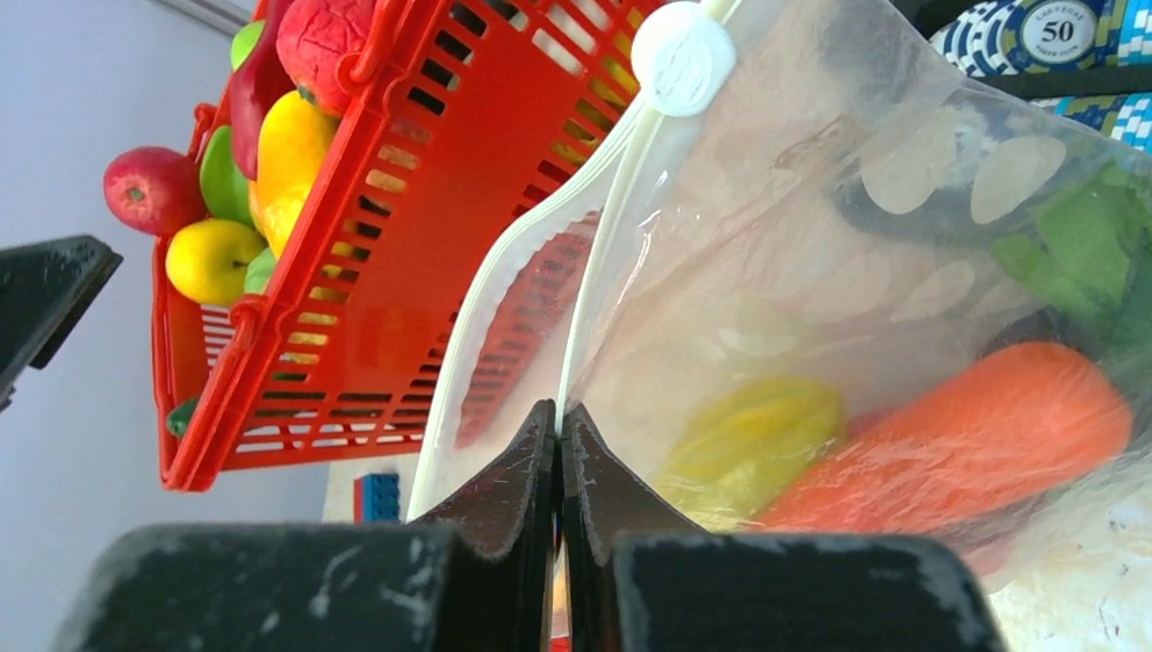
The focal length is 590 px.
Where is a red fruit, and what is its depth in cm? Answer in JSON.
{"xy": [154, 197], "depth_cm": 47.4}
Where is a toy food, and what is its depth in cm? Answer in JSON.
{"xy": [1022, 424], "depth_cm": 21.7}
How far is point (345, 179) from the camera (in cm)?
30.5
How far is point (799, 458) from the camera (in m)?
0.235
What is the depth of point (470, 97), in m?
0.321
